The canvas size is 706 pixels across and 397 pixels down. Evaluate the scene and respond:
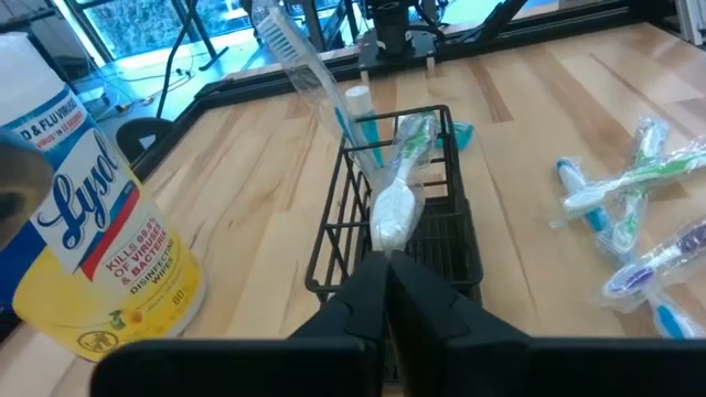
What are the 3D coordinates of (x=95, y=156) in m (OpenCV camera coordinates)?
(-0.157, -0.028, 0.214)

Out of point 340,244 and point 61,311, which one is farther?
point 340,244

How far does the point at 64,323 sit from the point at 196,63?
4.357 metres

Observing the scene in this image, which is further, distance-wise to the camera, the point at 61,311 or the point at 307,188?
the point at 307,188

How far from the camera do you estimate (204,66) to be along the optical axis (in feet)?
12.603

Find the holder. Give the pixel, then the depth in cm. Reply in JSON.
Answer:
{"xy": [441, 236], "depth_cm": 26.8}

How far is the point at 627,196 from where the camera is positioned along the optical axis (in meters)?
0.263

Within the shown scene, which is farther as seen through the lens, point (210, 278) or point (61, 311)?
point (210, 278)

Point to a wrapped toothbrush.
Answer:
(396, 204)

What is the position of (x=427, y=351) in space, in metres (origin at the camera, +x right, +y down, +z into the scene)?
(0.013, 0.028, 0.067)

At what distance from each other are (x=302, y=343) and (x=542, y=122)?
411mm

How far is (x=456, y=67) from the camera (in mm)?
539

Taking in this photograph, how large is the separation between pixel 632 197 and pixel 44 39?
505.3 centimetres

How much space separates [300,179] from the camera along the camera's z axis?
15.94 inches

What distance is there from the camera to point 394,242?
118 millimetres

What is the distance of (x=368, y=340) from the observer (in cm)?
5.7

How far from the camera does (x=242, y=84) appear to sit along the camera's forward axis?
67.6 centimetres

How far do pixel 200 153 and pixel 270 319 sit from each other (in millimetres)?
338

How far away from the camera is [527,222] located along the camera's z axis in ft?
0.921
